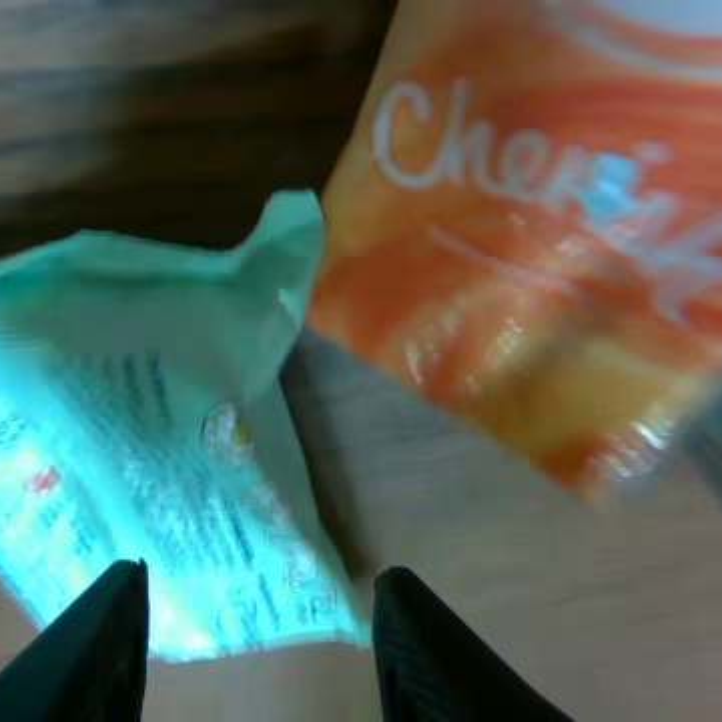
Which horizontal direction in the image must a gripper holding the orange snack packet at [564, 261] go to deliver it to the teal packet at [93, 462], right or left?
left
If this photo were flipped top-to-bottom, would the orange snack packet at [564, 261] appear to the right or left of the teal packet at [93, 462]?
right
